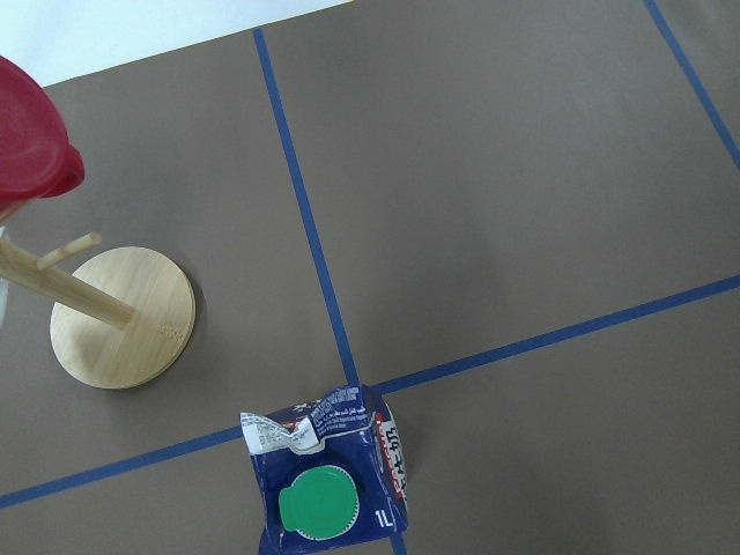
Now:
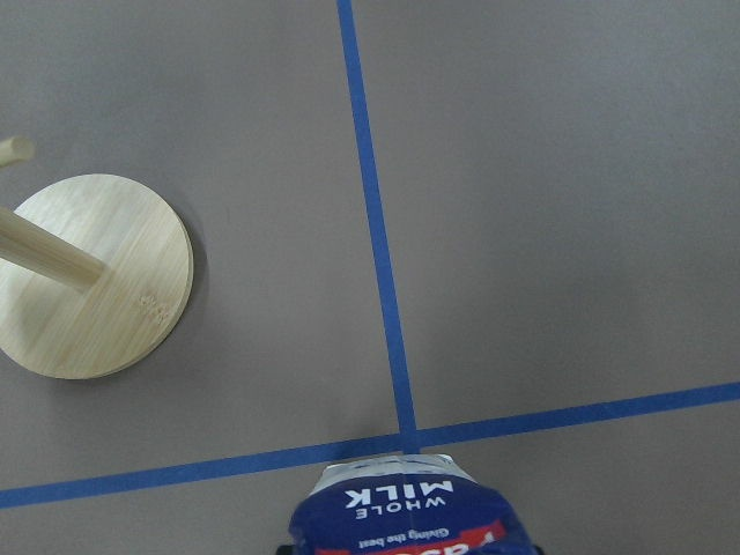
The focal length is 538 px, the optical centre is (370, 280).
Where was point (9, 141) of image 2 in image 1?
[88, 235]
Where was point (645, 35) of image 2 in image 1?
[488, 95]
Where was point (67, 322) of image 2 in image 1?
[113, 350]
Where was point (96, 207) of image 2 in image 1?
[123, 270]
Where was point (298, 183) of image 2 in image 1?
[260, 233]
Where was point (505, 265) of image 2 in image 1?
[409, 268]
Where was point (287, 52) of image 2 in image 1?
[241, 144]
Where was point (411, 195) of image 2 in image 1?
[338, 230]
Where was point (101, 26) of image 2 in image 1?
[108, 144]
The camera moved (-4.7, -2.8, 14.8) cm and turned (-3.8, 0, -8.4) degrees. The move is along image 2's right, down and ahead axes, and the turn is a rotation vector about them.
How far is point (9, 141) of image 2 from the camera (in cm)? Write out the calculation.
Same point in image 1: (88, 235)
Lens distortion: small
Without the rotation = (88, 235) rotated by (3.8, 0, 8.4) degrees = (97, 158)
Disparity in x = 97 - 9 = 88 px
Pixels from centre = 97 - 370 = -273 px
Depth = (focal length * move right - pixels from centre * move ahead) / disparity = (538 * (-4.7) - (-273) * 14.8) / 88 = (-2528.6 - (-4040.4)) / 88 = 1511.8 / 88 = 17.2 cm
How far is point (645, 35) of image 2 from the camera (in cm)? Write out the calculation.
Same point in image 1: (488, 95)
Lens distortion: small
Without the rotation = (488, 95) rotated by (3.8, 0, 8.4) degrees = (520, 74)
Disparity in x = 520 - 645 = -125 px
Pixels from centre = 520 - 370 = 150 px
Depth = (focal length * move right - pixels from centre * move ahead) / disparity = (538 * (-4.7) - 150 * 14.8) / (-125) = (-2528.6 - 2220) / (-125) = -4748.6 / (-125) = 38.0 cm
